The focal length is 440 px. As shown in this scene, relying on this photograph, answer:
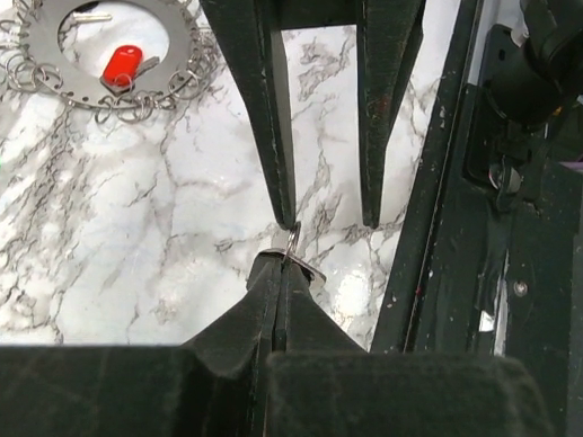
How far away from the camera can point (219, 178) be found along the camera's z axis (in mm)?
339

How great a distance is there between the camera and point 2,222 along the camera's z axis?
297mm

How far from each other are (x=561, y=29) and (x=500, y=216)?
0.485 feet

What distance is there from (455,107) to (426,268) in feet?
0.551

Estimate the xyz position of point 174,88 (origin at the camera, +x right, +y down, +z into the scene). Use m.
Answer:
(-0.095, -0.106, 0.360)

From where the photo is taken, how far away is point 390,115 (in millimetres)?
123

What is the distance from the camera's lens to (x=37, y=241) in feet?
0.973

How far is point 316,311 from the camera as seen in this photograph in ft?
0.329

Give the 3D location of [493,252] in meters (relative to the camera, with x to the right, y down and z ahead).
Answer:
(0.165, 0.028, 0.356)

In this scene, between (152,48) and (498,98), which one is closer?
(152,48)

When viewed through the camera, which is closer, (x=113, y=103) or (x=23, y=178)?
(x=23, y=178)

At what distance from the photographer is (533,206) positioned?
1.244 ft

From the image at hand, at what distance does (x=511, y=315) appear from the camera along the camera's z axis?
335mm

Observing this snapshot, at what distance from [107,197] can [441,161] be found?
276 mm

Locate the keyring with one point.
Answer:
[45, 38]

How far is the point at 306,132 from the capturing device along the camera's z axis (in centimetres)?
36.9

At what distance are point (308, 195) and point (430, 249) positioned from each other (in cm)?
10.7

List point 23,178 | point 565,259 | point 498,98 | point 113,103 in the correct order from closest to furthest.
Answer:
point 23,178
point 113,103
point 565,259
point 498,98
